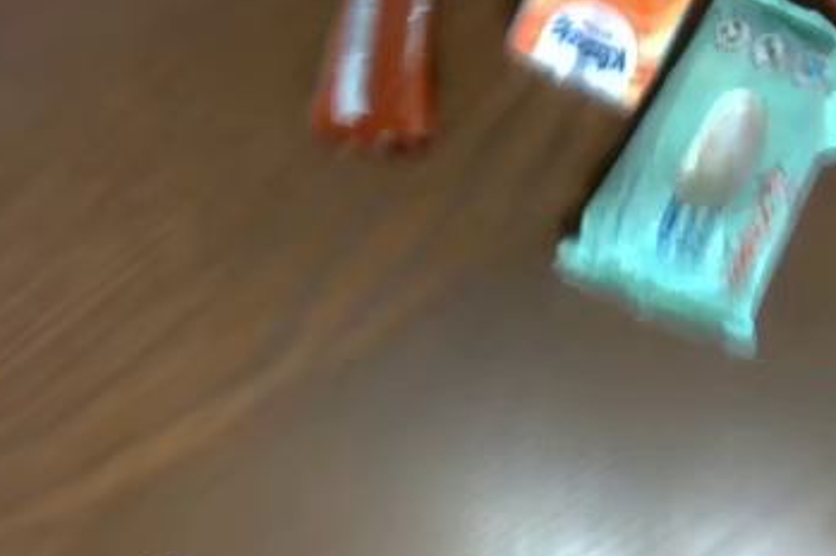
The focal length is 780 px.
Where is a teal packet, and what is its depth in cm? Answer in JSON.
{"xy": [777, 101], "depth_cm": 26.0}
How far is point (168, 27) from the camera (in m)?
0.31
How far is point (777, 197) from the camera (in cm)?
26.0
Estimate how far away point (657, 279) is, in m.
0.28
